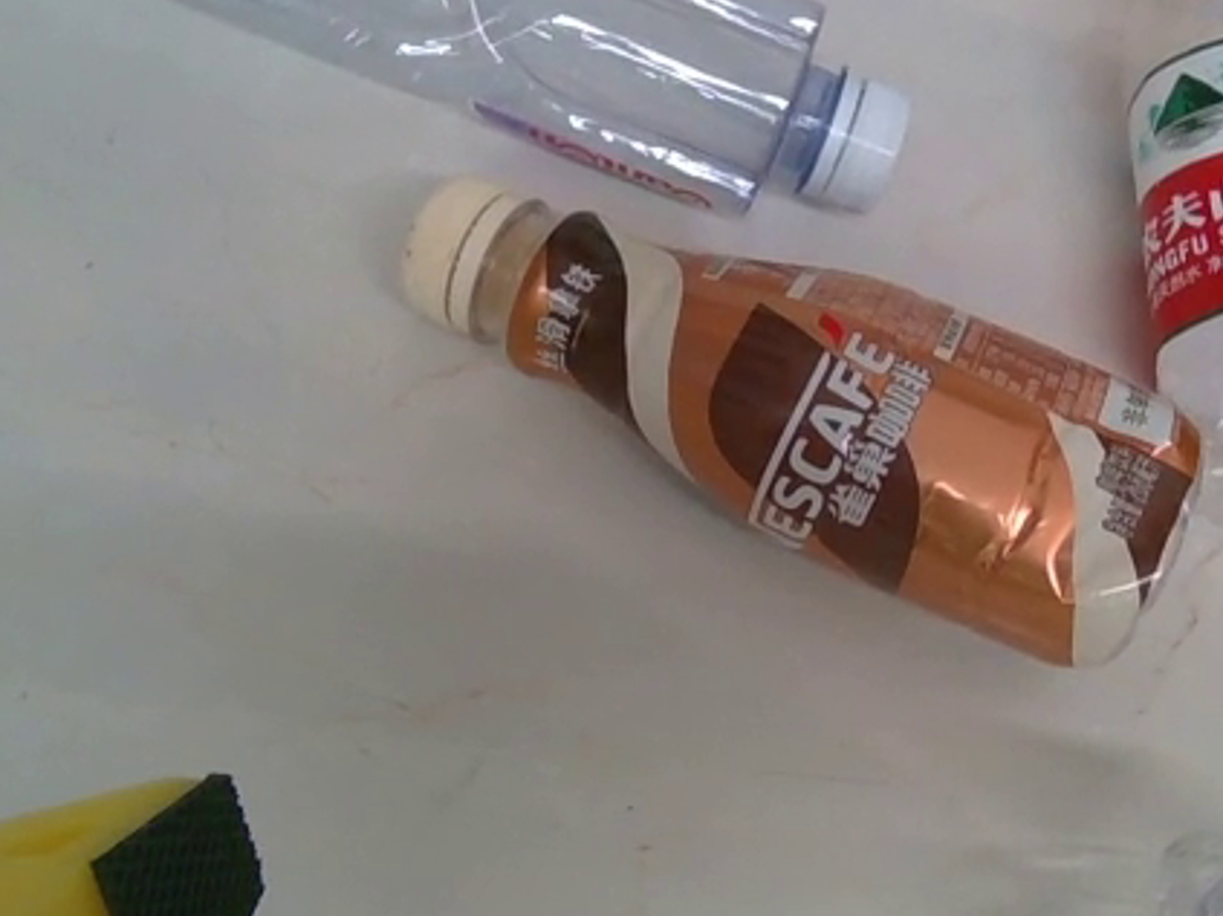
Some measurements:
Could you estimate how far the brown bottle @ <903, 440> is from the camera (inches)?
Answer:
Around 8.2in.
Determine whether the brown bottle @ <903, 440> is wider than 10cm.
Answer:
No.
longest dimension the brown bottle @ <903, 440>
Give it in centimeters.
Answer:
I'd put the brown bottle @ <903, 440> at 16.1cm.
